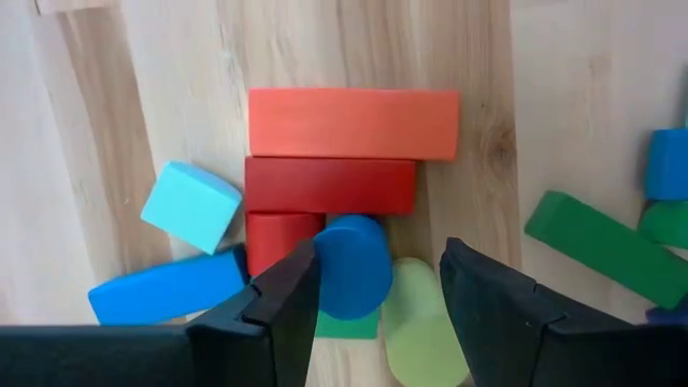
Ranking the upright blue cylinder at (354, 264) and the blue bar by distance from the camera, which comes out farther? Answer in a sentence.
I think the blue bar.
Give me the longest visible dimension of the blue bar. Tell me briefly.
7.8 cm.
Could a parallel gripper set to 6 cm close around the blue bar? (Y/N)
Y
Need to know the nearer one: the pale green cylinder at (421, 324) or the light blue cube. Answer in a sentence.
The pale green cylinder is closest.
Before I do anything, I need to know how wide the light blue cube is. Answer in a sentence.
I'd say 3.7 cm.
